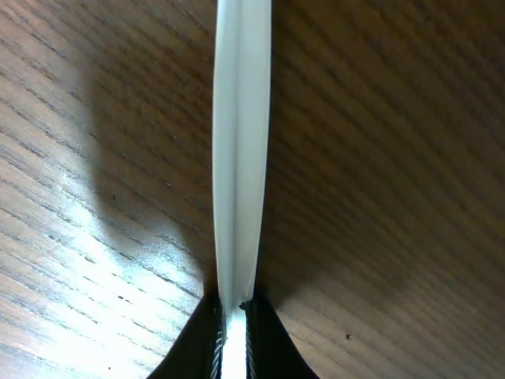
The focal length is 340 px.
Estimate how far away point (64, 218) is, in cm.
8.3
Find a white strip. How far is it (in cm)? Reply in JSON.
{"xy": [242, 70], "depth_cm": 6.7}
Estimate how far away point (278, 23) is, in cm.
6.5
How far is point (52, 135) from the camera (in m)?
0.07
